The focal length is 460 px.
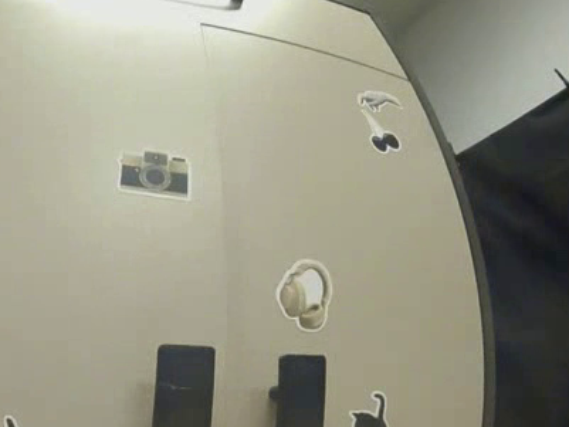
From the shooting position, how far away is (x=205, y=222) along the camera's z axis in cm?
29.7

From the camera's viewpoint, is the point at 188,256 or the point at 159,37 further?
the point at 159,37

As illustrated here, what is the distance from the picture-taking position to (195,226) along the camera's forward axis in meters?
0.292

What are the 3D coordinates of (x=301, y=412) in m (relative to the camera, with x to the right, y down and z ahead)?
(0.018, 0.120, 0.234)

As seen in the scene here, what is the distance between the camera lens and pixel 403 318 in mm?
341

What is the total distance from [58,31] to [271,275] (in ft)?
0.957

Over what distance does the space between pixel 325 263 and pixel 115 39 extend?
0.272m

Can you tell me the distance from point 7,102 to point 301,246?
24.2cm

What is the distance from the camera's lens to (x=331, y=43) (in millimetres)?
499

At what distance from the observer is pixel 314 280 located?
0.315m

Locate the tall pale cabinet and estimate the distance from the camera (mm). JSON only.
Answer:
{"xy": [138, 318], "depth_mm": 245}

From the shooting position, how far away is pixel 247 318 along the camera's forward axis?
27.8 cm

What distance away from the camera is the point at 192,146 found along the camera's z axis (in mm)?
325

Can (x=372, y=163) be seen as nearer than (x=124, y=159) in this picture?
No

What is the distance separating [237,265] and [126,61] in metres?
0.212

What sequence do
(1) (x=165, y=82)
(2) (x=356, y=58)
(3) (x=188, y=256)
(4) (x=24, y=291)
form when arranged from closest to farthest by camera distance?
1. (4) (x=24, y=291)
2. (3) (x=188, y=256)
3. (1) (x=165, y=82)
4. (2) (x=356, y=58)

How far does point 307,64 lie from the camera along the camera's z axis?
448 millimetres

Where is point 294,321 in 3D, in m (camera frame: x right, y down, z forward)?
(0.009, 0.077, 0.293)
